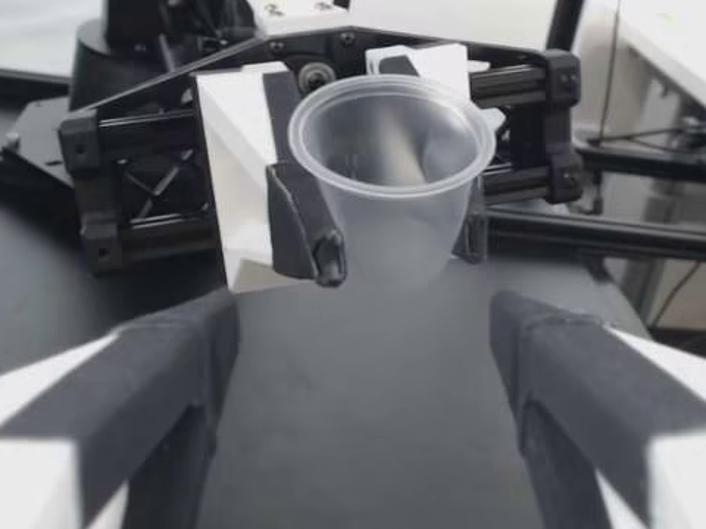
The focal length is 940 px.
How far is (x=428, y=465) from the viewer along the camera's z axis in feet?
1.401

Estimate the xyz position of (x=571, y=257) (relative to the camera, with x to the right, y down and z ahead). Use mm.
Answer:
(149, -5, 636)

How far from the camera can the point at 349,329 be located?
1.703 ft

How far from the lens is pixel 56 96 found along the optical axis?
2.346 feet

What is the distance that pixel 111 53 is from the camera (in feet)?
1.872

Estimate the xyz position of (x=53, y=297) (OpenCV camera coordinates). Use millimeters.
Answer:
(-159, 18, 505)

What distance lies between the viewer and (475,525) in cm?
39.6

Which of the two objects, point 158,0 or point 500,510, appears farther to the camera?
point 158,0

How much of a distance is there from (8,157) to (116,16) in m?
0.110

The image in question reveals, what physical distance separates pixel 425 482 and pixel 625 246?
0.301 meters

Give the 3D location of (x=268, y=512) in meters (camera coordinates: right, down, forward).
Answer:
(-0.035, 0.102, 0.389)

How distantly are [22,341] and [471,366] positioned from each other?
0.229 m

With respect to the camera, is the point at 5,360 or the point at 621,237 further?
the point at 621,237

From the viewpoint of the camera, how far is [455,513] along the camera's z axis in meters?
0.401

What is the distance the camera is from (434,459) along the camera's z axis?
1.413 feet

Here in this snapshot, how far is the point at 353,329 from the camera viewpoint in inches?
20.46

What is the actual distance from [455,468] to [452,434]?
0.97 inches

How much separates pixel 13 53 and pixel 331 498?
0.603m

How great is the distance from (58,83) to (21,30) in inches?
8.41

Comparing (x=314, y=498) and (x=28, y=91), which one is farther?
(x=28, y=91)

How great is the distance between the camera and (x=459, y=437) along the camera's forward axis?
1.469ft
